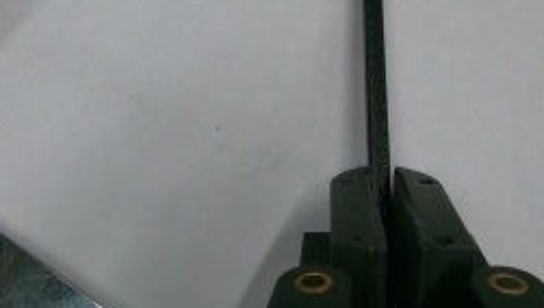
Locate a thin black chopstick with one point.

(376, 48)

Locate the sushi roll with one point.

I can't tell, because I don't see any sushi roll.

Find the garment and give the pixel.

I can't see the garment here.

